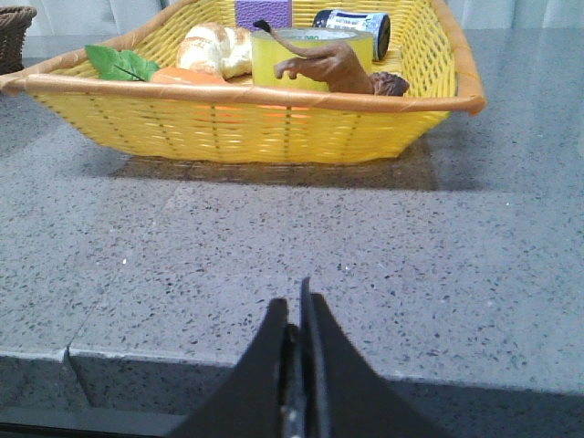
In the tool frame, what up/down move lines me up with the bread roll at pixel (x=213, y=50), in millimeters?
up 61 millimetres
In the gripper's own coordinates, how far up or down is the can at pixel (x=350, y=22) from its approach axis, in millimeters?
up 88 millimetres
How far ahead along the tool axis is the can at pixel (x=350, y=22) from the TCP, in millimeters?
424 millimetres
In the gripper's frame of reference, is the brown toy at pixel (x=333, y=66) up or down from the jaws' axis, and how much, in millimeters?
up 54 millimetres
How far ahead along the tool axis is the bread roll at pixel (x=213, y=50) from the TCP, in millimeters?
369 millimetres
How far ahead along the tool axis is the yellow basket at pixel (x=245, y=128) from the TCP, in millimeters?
182 millimetres
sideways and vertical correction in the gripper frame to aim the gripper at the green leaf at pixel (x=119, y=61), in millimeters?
left 145 millimetres, up 53 millimetres
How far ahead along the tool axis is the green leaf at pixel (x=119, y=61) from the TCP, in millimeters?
292 millimetres
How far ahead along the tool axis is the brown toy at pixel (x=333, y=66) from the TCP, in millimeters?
227 millimetres
